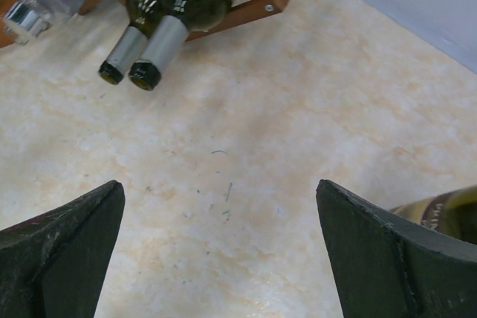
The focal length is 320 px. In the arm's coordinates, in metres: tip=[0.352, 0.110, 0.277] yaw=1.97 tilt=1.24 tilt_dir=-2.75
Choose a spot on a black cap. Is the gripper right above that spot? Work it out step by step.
Black cap: pixel (144, 74)
Spot straight below the gripper: (222, 238)
Offset right in the image ≈ -0.069 m
Offset up in the image ≈ 0.127 m
Image right, in the arm's axes = (cos(yaw), sin(yaw)) = (cos(1.97), sin(1.97)) = (-0.389, 0.921)
Image up, in the arm's axes = (-sin(yaw), cos(yaw)) = (-0.921, -0.389)
Move = offset right * image right + offset up * image up = -0.069 * (-0.389, 0.921) + 0.127 * (-0.921, -0.389) = (-0.090, -0.113) m
New position = tip + move = (0.352, 0.110) + (-0.090, -0.113) = (0.262, -0.003) m
Length of the move = sqrt((-0.090)^2 + (-0.113)^2) = 0.144 m
Lined up (within 0.02 m)? 0.144 >= 0.02, so no
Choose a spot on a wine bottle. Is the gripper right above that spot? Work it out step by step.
Wine bottle: pixel (144, 9)
Spot straight below the gripper: (222, 238)
Offset right in the image ≈ -0.095 m
Offset up in the image ≈ 0.260 m
Image right, in the arm's axes = (cos(yaw), sin(yaw)) = (cos(1.97), sin(1.97)) = (-0.389, 0.921)
Image up, in the arm's axes = (-sin(yaw), cos(yaw)) = (-0.921, -0.389)
Move = offset right * image right + offset up * image up = -0.095 * (-0.389, 0.921) + 0.260 * (-0.921, -0.389) = (-0.203, -0.189) m
New position = tip + move = (0.352, 0.110) + (-0.203, -0.189) = (0.149, -0.079) m
Length of the move = sqrt((-0.203)^2 + (-0.189)^2) = 0.277 m
Lined up (within 0.02 m)? 0.277 >= 0.02, so no
